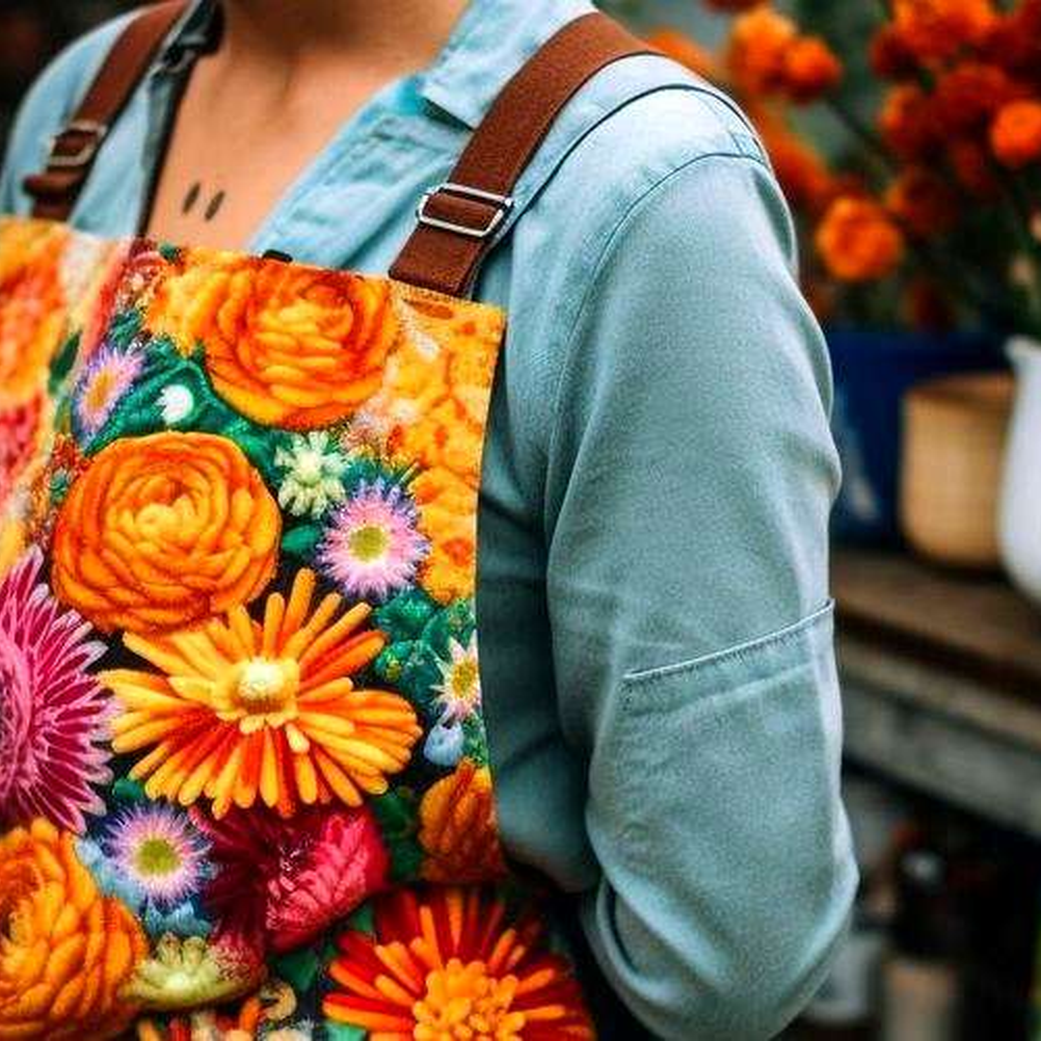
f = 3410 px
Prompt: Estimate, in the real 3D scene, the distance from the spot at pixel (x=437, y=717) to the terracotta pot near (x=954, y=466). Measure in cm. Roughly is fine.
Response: 94

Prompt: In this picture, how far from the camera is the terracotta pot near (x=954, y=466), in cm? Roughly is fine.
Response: 219

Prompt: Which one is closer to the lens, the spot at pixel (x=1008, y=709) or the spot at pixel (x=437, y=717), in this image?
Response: spot at pixel (x=437, y=717)

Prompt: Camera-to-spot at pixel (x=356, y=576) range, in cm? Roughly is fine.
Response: 130

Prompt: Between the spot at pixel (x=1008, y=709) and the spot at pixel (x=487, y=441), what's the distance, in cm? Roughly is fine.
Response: 77

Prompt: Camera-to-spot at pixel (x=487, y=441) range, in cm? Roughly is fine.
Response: 132

